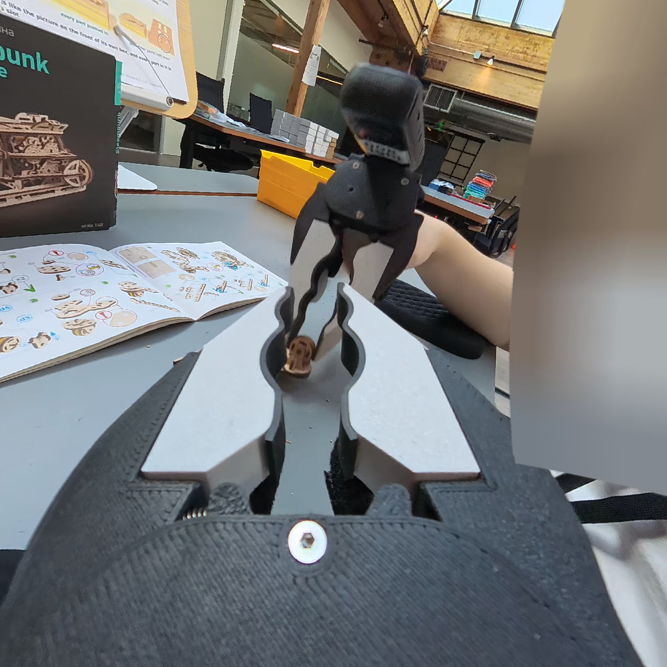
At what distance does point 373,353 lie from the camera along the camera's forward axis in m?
0.095

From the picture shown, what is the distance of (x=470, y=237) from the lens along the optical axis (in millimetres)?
2406

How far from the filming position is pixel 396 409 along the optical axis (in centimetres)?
7.8

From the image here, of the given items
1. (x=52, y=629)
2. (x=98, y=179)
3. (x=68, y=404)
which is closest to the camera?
(x=52, y=629)

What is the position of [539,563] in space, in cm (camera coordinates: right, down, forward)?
(3.2, 3.6, 5.5)

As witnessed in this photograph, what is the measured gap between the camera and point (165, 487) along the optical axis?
0.062 m

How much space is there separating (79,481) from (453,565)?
68 millimetres

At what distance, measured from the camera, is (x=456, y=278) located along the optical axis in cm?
37.5

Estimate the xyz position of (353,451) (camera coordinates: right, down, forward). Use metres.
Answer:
(0.004, 0.026, 0.074)

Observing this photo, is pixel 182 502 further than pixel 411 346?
No

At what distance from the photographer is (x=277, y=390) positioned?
0.083 metres

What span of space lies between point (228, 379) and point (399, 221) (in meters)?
0.200

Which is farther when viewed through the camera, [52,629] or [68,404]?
[68,404]

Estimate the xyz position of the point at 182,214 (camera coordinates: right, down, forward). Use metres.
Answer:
(-0.237, -0.189, 0.490)

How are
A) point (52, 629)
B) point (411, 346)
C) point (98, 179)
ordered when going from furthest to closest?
point (98, 179)
point (411, 346)
point (52, 629)

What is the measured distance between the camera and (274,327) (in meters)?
0.104

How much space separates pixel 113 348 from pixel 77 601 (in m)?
0.220

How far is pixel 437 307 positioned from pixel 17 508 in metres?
0.456

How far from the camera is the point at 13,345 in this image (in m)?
0.194

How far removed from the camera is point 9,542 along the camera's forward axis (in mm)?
127

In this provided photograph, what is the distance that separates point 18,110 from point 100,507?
354 mm

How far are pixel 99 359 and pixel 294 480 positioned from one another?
0.504 feet

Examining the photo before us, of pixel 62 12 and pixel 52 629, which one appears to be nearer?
pixel 52 629
